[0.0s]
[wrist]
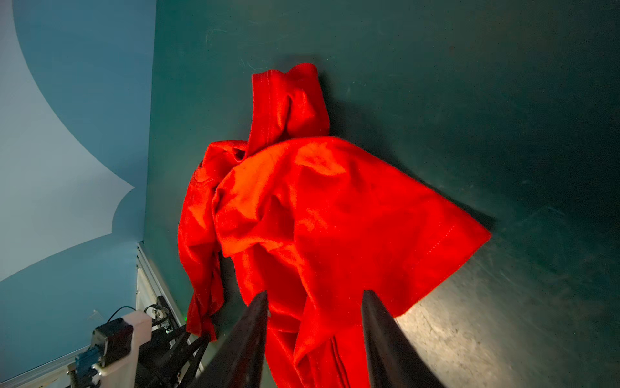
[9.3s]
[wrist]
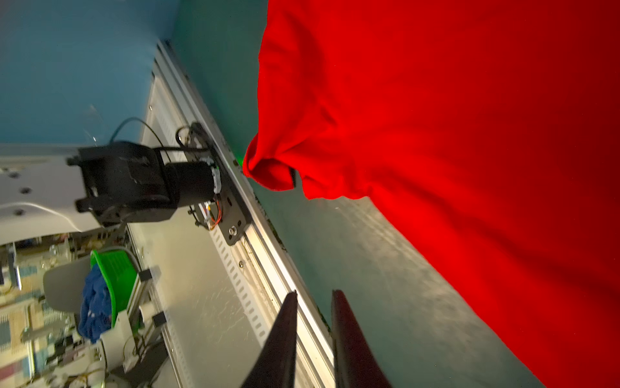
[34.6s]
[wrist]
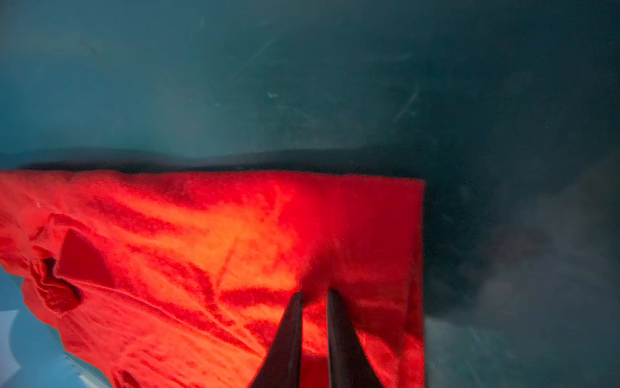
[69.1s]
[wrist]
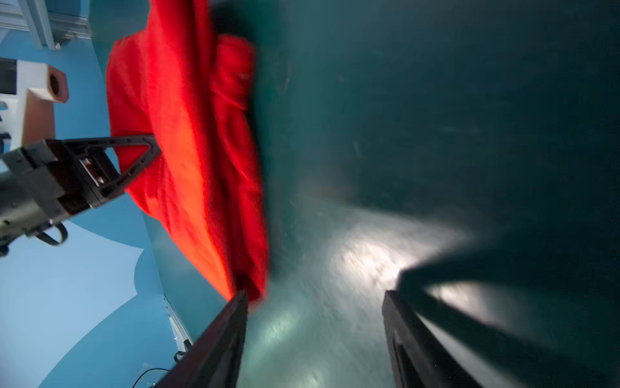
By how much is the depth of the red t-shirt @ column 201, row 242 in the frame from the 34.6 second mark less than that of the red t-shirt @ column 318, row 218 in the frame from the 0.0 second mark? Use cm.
5.9 cm.
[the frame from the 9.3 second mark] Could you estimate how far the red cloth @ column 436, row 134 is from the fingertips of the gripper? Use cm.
14.2 cm.
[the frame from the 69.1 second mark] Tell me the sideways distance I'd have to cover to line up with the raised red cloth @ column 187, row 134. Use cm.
Left by 7.1 cm.
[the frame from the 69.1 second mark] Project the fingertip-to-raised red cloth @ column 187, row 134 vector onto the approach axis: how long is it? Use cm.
6.5 cm.
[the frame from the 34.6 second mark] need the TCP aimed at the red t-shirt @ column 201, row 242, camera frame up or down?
Up.
